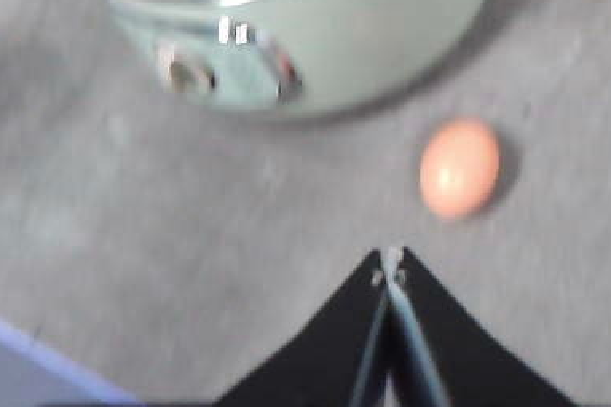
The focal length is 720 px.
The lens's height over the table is 378 mm.
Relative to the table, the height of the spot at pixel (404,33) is 66 mm.
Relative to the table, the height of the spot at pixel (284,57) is 88 mm.
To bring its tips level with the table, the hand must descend 254 mm.
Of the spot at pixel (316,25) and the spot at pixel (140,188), the spot at pixel (316,25) is higher.
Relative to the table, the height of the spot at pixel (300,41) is 96 mm.
